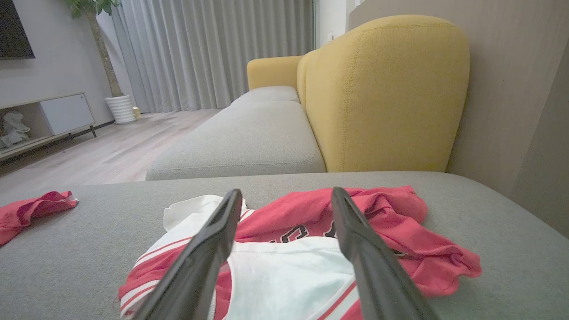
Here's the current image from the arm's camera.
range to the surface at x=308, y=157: 26 inches
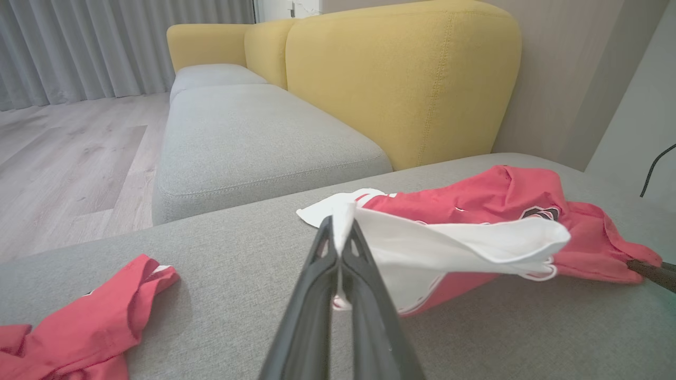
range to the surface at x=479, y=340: 8 inches
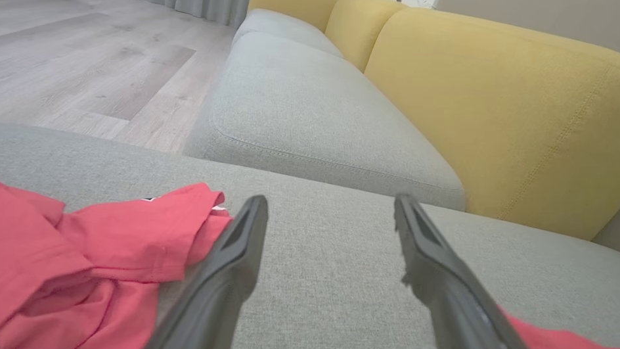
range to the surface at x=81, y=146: 13 inches
